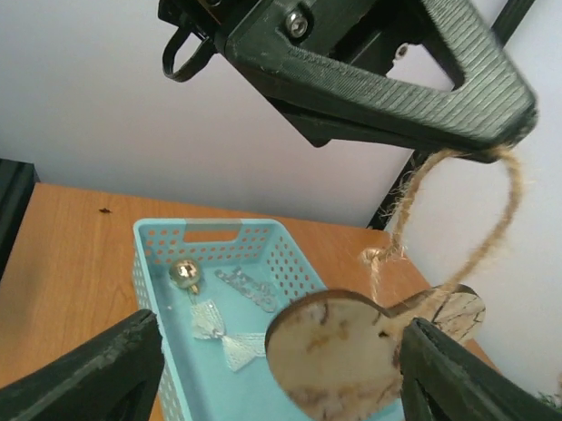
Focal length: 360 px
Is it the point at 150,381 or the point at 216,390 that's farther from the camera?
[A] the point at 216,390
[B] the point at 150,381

A

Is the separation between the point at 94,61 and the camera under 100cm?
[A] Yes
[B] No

A

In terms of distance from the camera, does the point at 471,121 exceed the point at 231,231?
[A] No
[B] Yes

A

